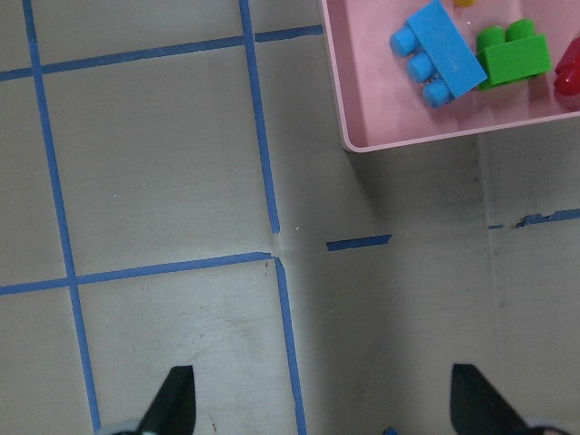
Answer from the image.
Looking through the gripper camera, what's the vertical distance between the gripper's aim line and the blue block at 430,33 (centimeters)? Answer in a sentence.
Jog 21.4 cm up.
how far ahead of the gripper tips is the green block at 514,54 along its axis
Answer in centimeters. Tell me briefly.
Roughly 29.3 cm.
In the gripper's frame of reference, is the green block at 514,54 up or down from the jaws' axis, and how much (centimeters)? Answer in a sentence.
You'd move 19.4 cm up.
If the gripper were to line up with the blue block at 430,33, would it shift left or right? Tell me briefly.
right
